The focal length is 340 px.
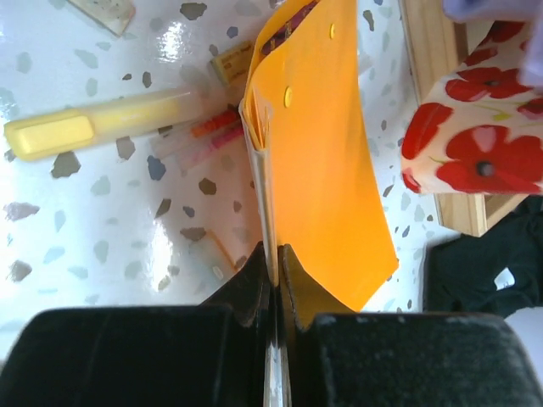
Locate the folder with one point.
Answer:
(327,153)

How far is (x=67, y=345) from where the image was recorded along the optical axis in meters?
0.032

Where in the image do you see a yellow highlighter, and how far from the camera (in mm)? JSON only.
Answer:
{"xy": [94, 127], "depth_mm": 206}

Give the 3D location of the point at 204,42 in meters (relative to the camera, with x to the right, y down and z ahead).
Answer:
(-0.054, -0.120, 0.240)

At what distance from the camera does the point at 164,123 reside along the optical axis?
235 mm

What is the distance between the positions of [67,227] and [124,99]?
0.312 ft

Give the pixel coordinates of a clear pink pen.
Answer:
(217, 140)

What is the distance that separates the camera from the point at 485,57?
0.284m

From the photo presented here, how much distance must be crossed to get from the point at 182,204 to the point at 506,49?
0.295 m

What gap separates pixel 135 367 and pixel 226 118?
24.5 cm

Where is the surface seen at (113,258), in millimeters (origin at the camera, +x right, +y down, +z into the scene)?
(-121, 36, 244)

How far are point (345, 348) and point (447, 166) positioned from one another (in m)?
0.211

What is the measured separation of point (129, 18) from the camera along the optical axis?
208 millimetres

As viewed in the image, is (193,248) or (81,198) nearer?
(81,198)

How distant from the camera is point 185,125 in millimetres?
247

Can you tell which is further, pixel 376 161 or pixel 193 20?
pixel 376 161

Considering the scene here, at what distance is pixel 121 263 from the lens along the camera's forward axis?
248 millimetres

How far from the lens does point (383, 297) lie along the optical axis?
0.403 metres

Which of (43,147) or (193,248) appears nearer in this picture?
(43,147)

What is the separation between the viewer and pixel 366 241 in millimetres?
349

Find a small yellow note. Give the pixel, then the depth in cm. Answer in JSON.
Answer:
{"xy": [231, 62], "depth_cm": 24.1}
